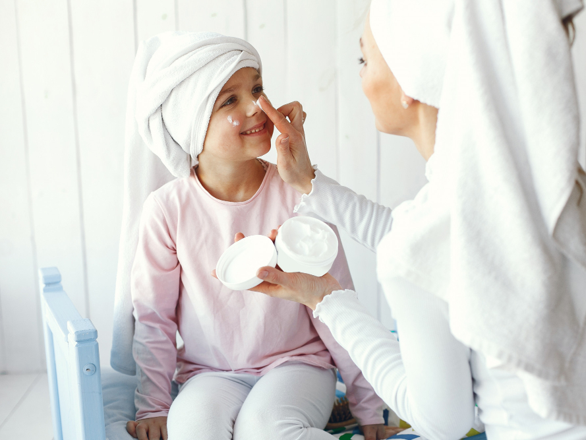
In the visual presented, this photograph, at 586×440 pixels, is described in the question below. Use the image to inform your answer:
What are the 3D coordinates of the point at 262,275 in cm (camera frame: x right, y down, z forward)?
(-5, 9, 88)

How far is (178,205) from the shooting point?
4.25 ft

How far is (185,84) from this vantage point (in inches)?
47.9

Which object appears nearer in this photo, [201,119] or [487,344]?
[487,344]

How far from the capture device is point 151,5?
182 centimetres

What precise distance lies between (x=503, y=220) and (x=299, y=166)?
0.66 meters

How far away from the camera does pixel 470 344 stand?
61 cm

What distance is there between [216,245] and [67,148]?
36.3 inches

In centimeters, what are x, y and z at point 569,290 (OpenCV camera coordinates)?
(33, 9, 65)

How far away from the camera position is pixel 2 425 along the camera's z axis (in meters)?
1.76

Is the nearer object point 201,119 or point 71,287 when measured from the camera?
point 201,119

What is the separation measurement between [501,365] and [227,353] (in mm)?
778

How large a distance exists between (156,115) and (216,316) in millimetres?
492

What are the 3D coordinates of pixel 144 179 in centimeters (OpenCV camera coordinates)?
(-39, -11, 139)

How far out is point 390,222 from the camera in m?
1.21

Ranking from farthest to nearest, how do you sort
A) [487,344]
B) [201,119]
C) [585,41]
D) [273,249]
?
[585,41] > [201,119] > [273,249] > [487,344]

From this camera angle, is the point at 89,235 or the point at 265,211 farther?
the point at 89,235

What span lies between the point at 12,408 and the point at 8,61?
120 cm

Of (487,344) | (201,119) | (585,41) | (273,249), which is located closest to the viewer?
(487,344)

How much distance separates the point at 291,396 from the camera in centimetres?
112

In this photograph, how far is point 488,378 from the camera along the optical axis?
0.73 m

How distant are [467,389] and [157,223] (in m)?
0.82

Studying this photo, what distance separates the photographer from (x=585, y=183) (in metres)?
0.73
